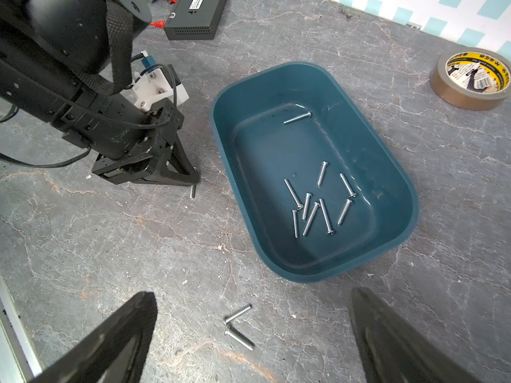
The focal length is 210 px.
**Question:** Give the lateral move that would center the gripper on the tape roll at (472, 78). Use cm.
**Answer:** Right by 32.4 centimetres.

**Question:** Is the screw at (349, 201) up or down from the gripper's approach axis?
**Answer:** Down.

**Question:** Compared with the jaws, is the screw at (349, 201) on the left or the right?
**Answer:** Right.

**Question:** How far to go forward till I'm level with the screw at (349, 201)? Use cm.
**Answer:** 17.2 centimetres.

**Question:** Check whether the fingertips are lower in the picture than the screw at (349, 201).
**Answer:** Yes.

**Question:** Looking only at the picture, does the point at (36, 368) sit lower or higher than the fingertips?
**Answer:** Lower.

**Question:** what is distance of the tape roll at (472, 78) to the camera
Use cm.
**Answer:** 31.7 centimetres.

